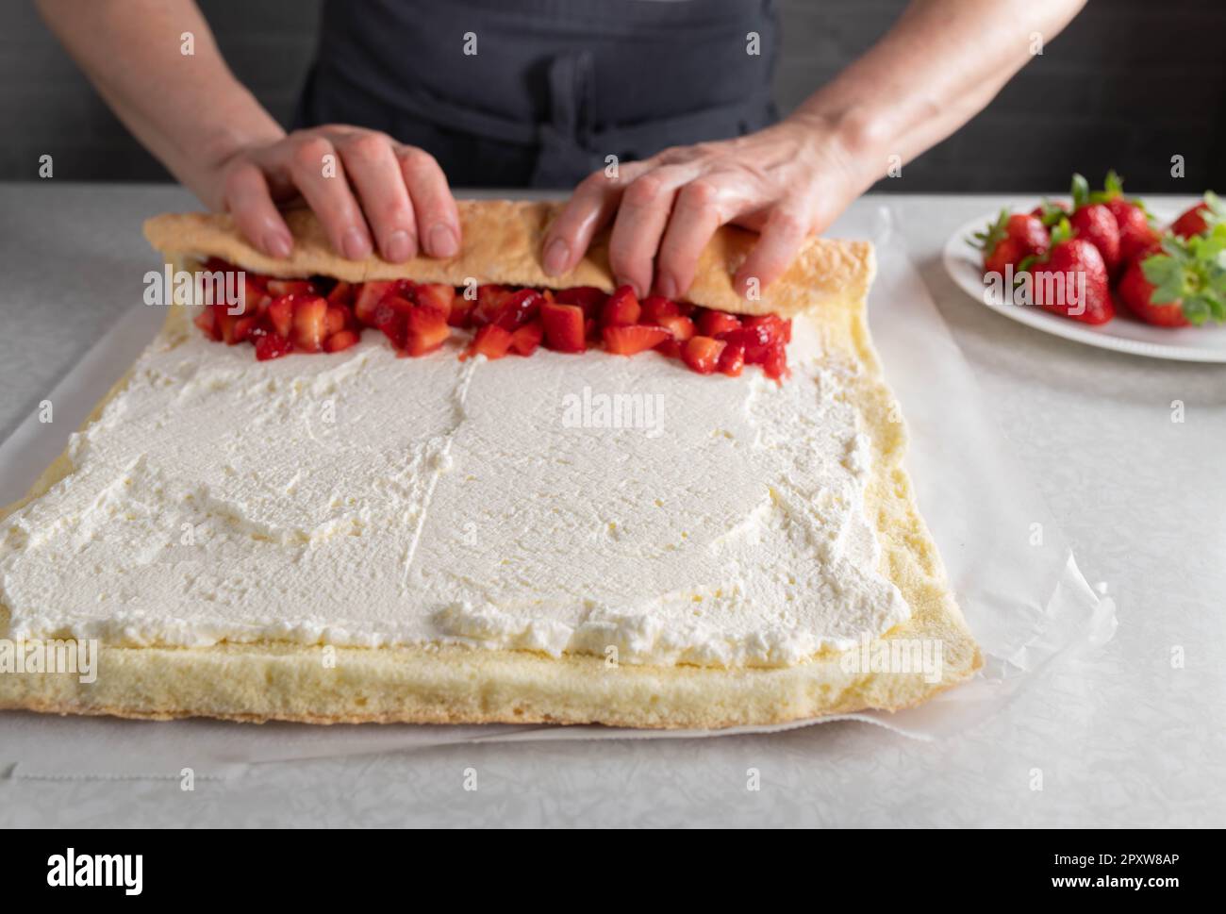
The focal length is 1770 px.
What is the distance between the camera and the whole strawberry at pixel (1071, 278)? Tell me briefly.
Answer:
Somewhere near 0.930 m.
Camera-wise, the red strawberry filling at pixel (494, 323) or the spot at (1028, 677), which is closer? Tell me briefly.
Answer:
The closer one is the spot at (1028, 677).
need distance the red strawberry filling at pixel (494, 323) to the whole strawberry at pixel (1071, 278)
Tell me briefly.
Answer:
Somewhere around 0.305 m.
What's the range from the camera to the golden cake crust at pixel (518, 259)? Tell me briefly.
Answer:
Depth: 0.887 m.
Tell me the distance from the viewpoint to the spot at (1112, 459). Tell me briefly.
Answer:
Close to 0.851 m.
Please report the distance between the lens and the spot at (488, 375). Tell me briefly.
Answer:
The spot at (488, 375) sits about 0.850 m away.
